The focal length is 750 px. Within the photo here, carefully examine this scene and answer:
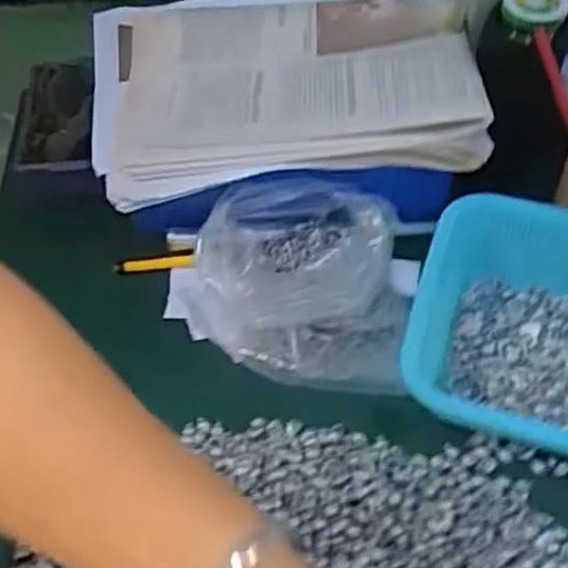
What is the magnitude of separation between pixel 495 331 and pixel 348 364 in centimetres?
11.7

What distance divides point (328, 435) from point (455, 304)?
0.144 metres

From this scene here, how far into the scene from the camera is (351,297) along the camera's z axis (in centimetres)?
53.6

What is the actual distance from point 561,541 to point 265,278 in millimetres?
270

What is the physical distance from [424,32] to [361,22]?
6.1 cm

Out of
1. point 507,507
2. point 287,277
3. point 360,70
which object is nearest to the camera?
point 507,507

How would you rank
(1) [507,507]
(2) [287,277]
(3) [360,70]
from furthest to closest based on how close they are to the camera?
(3) [360,70] → (2) [287,277] → (1) [507,507]

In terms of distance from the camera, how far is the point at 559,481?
20.26 inches

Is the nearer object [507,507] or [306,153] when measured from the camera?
[507,507]

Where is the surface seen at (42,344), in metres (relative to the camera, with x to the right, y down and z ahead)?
(-0.092, 0.023, 0.285)

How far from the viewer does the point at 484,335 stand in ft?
1.890

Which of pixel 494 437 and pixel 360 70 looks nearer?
pixel 494 437

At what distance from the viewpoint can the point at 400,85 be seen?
57.1 cm

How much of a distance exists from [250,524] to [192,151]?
1.212ft

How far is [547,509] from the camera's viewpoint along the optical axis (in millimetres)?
502

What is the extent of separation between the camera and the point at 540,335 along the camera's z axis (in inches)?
22.63

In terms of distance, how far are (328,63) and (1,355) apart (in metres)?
0.429

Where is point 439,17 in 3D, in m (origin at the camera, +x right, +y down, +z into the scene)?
(0.130, -0.223, 0.632)

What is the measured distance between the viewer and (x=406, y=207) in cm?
62.7

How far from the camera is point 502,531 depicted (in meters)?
0.481

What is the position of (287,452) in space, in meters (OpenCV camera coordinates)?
(0.002, 0.117, 0.516)

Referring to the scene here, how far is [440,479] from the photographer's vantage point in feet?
1.682

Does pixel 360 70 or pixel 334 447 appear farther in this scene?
pixel 360 70
